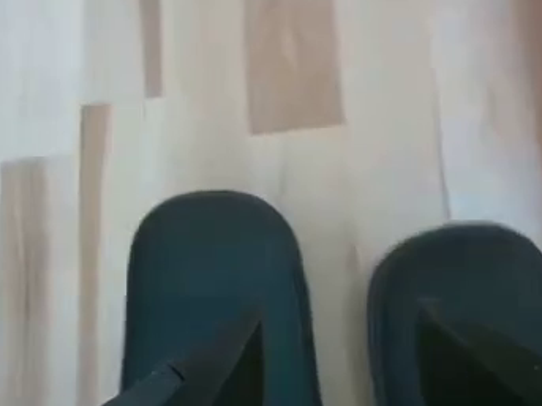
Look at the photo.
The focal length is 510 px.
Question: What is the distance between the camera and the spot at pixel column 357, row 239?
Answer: About 23.0cm.

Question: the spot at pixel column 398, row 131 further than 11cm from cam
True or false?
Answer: True.

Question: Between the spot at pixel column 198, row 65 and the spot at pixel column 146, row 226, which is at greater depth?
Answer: The spot at pixel column 198, row 65.

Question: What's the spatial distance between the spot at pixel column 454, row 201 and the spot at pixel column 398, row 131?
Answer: About 4.1cm.

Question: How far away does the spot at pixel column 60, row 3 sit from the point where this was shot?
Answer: About 28.5cm.

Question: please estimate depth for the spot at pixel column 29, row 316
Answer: About 24.5cm.

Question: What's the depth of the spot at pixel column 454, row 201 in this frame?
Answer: About 22.7cm.

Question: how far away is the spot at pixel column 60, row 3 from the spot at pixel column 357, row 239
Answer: About 20.4cm.

